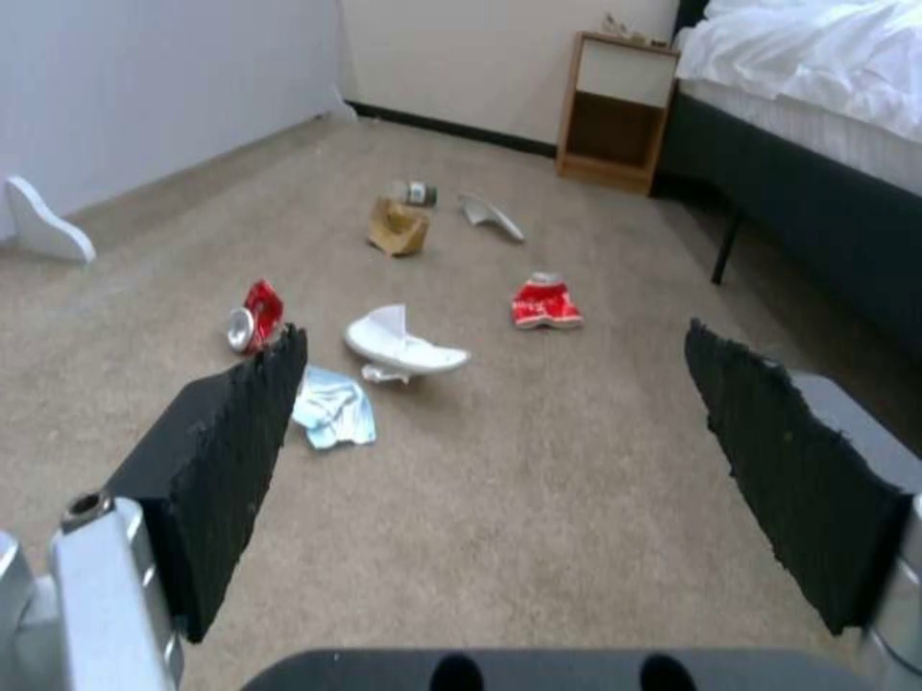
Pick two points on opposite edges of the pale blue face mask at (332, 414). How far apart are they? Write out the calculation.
Physical size ≈ 10.3 cm
Edge pixels: (327, 370), (336, 443)
Apparent size = √((336 − 327)² + (443 − 370)²) = 74 px
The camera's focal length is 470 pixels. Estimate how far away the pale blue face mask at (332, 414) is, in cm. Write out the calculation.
Depth = focal length × physical size / apparent size = 470 × 10.3 / 74 = 65.4 cm
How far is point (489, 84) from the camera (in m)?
2.23
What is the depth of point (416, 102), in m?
2.30
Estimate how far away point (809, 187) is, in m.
0.98
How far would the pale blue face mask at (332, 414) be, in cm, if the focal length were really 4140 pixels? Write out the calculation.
Depth = focal length × physical size / apparent size = 4140 × 10.3 / 74 = 576.2 cm
